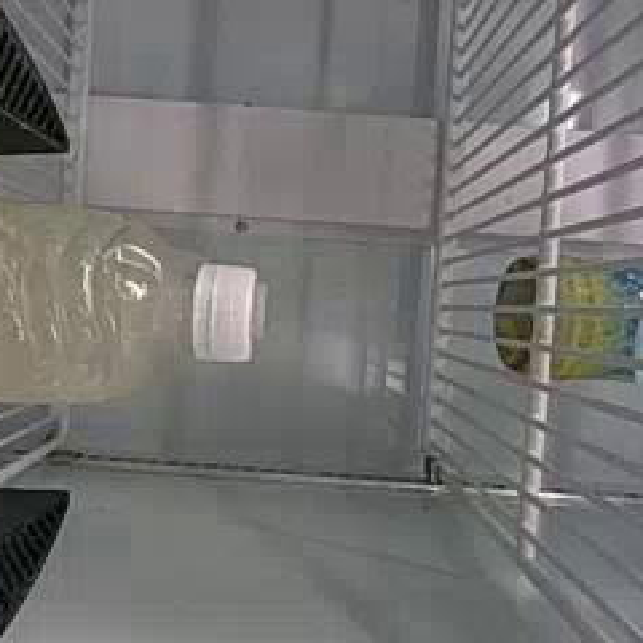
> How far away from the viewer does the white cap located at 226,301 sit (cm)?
Close to 17.3 centimetres.
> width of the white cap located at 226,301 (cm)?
I'd estimate 1.8 centimetres.
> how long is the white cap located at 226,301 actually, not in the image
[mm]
Around 29 millimetres long.
